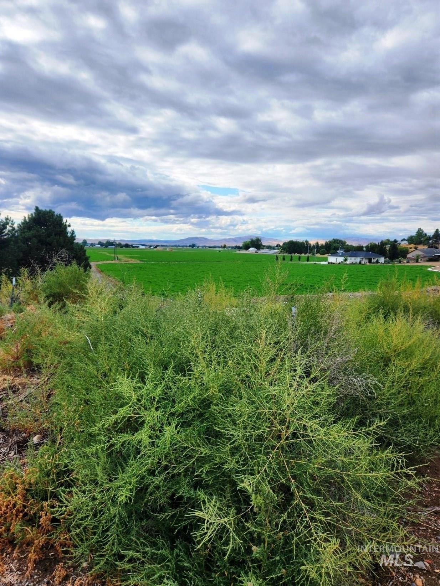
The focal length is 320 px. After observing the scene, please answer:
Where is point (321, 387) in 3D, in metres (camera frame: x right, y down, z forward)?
(0.85, 0.79, 2.65)

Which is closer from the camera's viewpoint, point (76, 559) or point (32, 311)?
point (76, 559)

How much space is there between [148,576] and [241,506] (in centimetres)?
89

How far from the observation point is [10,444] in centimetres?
379

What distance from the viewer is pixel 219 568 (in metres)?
2.08

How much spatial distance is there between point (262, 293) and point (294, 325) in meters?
1.14

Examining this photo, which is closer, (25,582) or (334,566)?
(334,566)

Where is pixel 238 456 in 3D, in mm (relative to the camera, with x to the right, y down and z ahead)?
(109, 995, 1931)

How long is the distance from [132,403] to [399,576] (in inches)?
94.6

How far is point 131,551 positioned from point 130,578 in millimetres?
176

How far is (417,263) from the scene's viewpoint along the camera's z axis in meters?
79.9

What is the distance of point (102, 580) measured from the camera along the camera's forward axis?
240 centimetres

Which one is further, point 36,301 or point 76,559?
point 36,301

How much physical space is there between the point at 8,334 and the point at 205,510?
17.2 feet

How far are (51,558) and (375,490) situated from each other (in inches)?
105

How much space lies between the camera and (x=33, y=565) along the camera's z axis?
8.31 ft

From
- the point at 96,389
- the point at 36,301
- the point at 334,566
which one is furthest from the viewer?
the point at 36,301

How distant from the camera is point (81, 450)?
2.56 meters

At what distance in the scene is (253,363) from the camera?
2.46 meters

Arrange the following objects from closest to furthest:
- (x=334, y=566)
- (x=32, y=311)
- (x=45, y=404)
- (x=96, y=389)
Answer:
(x=334, y=566)
(x=96, y=389)
(x=45, y=404)
(x=32, y=311)

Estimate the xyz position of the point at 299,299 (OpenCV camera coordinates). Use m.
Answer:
(1.16, 0.10, 4.62)

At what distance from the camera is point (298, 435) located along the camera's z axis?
2.17 meters

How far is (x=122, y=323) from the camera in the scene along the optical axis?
11.3 ft
